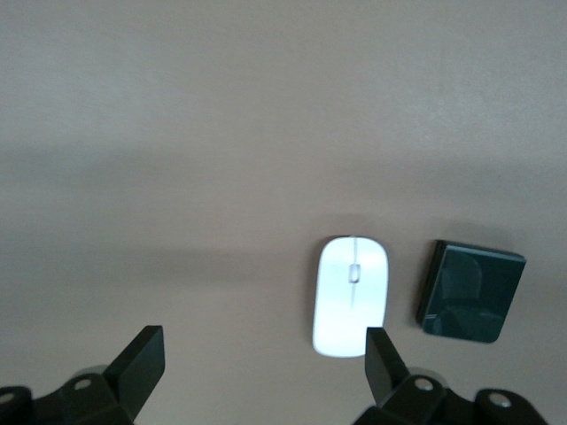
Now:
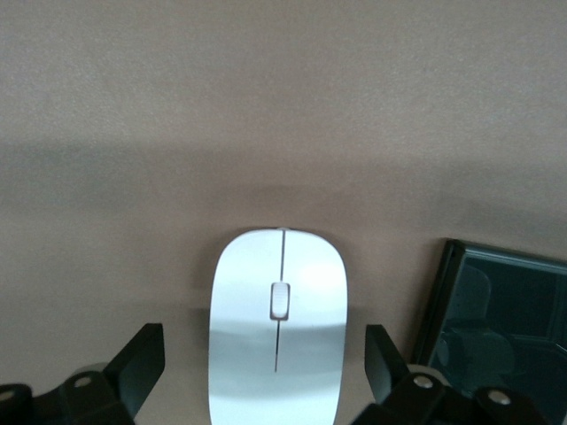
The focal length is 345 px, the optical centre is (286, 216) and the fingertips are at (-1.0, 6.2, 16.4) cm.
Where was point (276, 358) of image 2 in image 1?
[352, 302]
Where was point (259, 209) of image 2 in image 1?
[339, 226]
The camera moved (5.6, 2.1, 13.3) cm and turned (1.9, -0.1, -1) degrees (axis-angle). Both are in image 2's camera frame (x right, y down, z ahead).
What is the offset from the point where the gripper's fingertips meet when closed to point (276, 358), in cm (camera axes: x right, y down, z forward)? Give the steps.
In image 1: (352, 302)
Lens distortion: small
Corrected for the turn = (352, 302) rotated by (-1.9, 0.1, 1) degrees = (352, 315)
Shift in x = 352 − 276 = 76 px
Pixels from centre = 352 − 286 = 66 px
Depth = (focal length × move right − pixels from centre × move ahead) ÷ shift = (345 × 5.6 − 66 × 13.3) ÷ 76 = (1932 − 877.8) ÷ 76 = 1054.2 ÷ 76 = 13.9 cm
Right of the camera = (x − centre x) × depth ÷ focal length = (276 − 286) × 13.9 ÷ 345 = -0.4 cm
Down from the camera = (y − centre y) × depth ÷ focal length = (358 − 216) × 13.9 ÷ 345 = 5.7 cm
Offset = (right, down, depth) − fingertips = (-0.4, 5.7, 13.9) − (-1.0, 6.2, 16.4) = (0.6, -0.5, -2.5) cm
Would closing now pinch that exact spot? maybe
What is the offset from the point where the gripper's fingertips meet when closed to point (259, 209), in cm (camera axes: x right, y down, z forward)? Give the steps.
In image 1: (339, 226)
Lens distortion: small
Corrected for the turn = (339, 226) rotated by (-1.9, 0.1, 1) degrees = (339, 238)
Shift in x = 339 − 259 = 80 px
Pixels from centre = 339 − 286 = 53 px
Depth = (focal length × move right − pixels from centre × move ahead) ÷ shift = (345 × 5.6 − 53 × 13.3) ÷ 80 = (1932 − 704.9) ÷ 80 = 1227.1 ÷ 80 = 15.3 cm
Right of the camera = (x − centre x) × depth ÷ focal length = (259 − 286) × 15.3 ÷ 345 = -1.2 cm
Down from the camera = (y − centre y) × depth ÷ focal length = (209 − 216) × 15.3 ÷ 345 = -0.3 cm
Offset = (right, down, depth) − fingertips = (-1.2, -0.3, 15.3) − (-1.0, 6.2, 16.4) = (-0.2, -6.5, -1.1) cm
Would closing now pinch that exact spot? no
